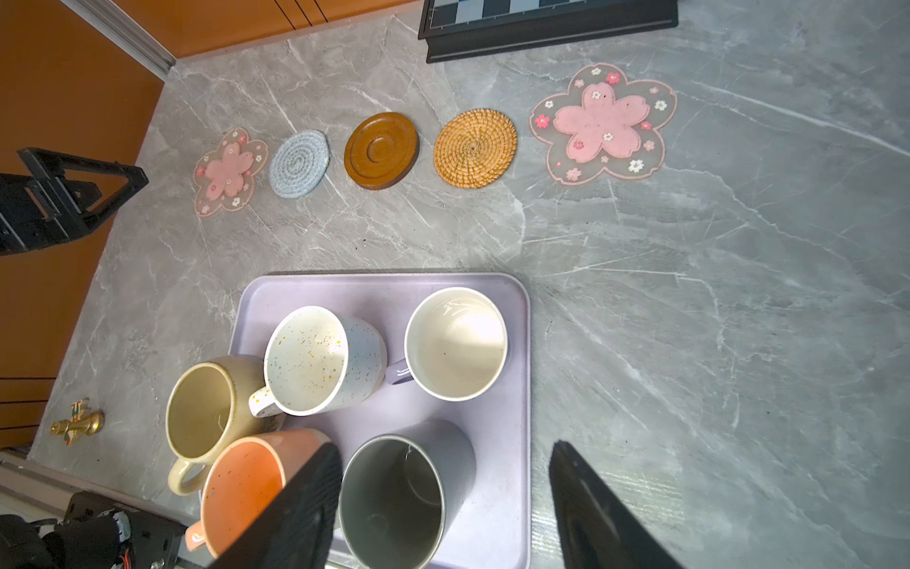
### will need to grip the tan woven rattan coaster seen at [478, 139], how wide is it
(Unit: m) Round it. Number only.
0.10

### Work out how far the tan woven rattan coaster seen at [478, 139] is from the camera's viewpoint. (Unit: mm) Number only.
405

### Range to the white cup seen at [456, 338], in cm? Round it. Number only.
35

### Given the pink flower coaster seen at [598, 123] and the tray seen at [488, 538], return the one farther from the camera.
pink flower coaster

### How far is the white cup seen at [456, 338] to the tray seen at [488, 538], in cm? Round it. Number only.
17

